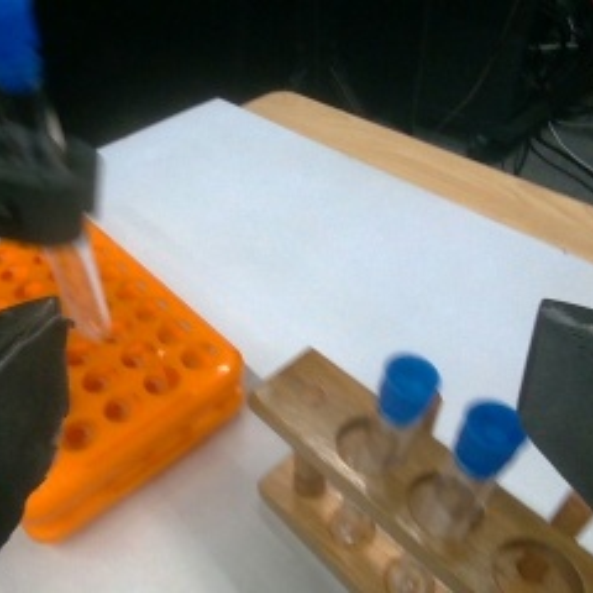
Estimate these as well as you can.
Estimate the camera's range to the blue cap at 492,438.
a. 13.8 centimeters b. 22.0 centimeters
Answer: a
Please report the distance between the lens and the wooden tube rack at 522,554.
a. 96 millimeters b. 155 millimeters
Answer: b
